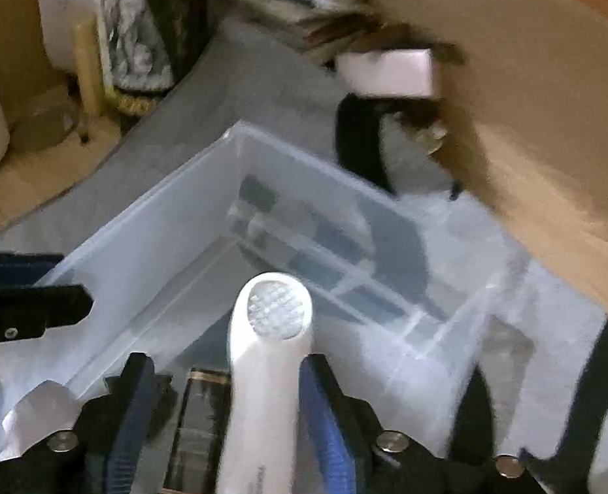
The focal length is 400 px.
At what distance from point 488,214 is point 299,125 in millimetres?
160

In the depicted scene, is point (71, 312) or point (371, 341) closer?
point (71, 312)

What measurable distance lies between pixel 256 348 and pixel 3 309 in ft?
0.361

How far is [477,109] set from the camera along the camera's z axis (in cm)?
31.7

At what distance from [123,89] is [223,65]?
74 mm

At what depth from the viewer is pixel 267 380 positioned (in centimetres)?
17.3

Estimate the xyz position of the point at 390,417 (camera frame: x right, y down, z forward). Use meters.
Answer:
(0.051, 0.092, 0.206)

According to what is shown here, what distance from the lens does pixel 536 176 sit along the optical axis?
31.6 centimetres

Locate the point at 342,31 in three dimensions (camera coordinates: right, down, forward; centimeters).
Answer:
(3.6, -16.2, 27.4)

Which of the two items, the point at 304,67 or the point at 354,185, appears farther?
the point at 304,67

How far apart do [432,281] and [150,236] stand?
150mm

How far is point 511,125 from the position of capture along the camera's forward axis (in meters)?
0.306

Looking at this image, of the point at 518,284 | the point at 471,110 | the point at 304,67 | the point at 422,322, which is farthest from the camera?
the point at 471,110

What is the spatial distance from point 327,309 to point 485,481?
174 mm

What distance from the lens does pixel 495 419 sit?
0.215 metres

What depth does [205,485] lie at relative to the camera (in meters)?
0.153

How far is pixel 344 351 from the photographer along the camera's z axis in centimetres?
22.6

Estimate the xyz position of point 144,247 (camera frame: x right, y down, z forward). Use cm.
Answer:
(-7.8, 0.0, 18.7)

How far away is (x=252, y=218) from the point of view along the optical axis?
0.259 m

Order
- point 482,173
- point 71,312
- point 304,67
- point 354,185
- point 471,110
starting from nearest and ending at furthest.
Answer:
point 71,312 → point 354,185 → point 304,67 → point 471,110 → point 482,173

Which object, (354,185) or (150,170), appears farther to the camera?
(150,170)

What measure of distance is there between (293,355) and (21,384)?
14.6cm

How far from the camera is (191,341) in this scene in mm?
211
